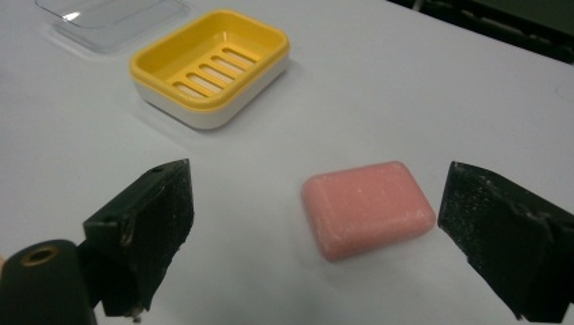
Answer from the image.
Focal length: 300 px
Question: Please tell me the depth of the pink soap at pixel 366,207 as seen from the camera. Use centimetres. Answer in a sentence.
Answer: In camera coordinates, the pink soap at pixel 366,207 has a depth of 18.6 centimetres.

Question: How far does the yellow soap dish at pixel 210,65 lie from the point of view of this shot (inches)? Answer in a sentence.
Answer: The estimated depth of the yellow soap dish at pixel 210,65 from the camera is 11.0 inches.

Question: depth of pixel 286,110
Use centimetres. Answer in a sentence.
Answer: Seen from the camera, pixel 286,110 lies at a depth of 27.2 centimetres.

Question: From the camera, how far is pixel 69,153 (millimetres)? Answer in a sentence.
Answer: Pixel 69,153 has a depth from the camera of 221 millimetres.

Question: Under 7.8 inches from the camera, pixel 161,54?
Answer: Nope.

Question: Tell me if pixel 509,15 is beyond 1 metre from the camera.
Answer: Yep.

